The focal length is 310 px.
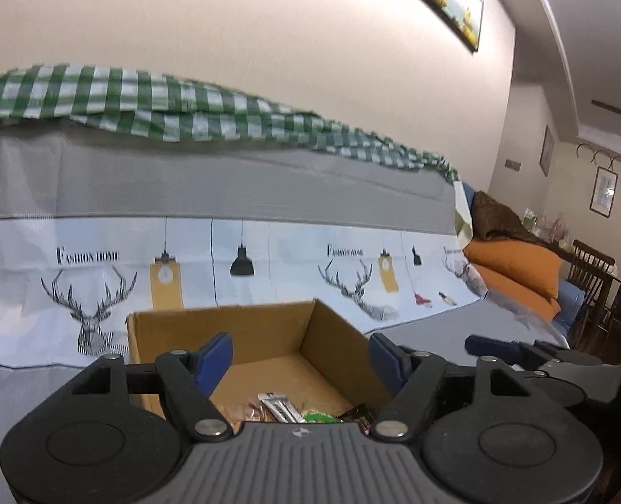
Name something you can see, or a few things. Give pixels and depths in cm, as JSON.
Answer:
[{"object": "deer-print cover", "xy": [89, 306], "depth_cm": 44.9}, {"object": "open cardboard box", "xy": [246, 331], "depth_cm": 41.7}, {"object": "green checked cloth", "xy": [167, 108], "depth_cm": 49.6}]

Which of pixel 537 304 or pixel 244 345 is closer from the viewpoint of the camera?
pixel 244 345

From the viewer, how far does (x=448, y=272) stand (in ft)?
3.706

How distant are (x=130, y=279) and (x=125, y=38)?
1.828ft

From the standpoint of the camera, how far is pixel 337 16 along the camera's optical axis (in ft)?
2.565

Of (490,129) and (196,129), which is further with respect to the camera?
(490,129)

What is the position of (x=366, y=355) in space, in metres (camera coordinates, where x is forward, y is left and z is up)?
(0.395, -0.077, -0.140)

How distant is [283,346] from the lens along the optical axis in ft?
1.557

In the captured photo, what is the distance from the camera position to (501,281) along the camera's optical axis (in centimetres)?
109.6

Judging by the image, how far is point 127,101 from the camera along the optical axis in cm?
44.3

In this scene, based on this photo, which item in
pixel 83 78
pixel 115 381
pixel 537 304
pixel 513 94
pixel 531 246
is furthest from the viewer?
pixel 513 94

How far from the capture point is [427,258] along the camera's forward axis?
1065mm

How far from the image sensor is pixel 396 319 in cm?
76.5

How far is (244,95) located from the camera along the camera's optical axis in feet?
2.069

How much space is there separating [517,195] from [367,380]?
317.9 centimetres

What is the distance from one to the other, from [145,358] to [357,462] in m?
0.377

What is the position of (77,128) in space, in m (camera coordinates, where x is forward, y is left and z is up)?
(0.400, 0.414, 0.228)

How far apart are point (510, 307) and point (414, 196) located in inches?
22.60
